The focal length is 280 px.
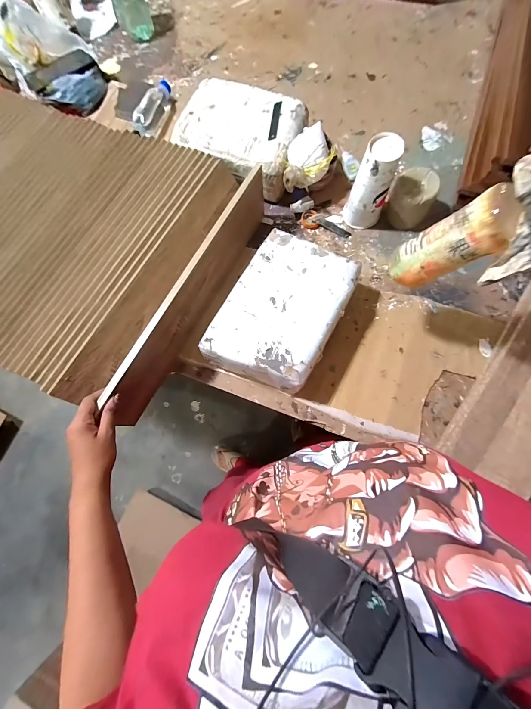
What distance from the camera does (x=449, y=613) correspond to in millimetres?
141

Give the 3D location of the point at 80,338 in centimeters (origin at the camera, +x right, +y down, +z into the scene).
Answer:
(-32.5, -2.8, 48.4)

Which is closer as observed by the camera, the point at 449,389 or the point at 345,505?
the point at 345,505

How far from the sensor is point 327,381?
0.557 meters

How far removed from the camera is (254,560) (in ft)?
0.624

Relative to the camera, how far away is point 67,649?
0.295 m

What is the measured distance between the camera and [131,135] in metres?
0.618

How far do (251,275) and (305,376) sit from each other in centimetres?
21.4

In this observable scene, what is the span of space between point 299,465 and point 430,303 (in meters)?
0.487

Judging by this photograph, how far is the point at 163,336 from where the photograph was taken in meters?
0.492

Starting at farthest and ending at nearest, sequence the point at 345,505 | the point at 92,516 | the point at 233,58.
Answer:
the point at 233,58
the point at 92,516
the point at 345,505

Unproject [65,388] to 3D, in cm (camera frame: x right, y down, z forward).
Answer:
(-34.1, 5.7, 46.9)

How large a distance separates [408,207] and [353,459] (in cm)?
57.4

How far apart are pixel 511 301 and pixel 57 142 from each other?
3.448ft

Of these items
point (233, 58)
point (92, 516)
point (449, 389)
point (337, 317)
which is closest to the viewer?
point (92, 516)

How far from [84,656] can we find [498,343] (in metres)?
0.788

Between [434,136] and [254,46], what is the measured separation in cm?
56.9

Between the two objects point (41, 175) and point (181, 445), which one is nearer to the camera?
point (41, 175)

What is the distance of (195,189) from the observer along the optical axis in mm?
564

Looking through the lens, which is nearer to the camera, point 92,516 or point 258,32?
point 92,516

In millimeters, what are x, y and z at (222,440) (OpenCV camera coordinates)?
(-202, 407, 1301)

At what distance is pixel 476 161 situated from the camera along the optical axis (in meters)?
0.596

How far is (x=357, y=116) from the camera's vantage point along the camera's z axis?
2.373 feet
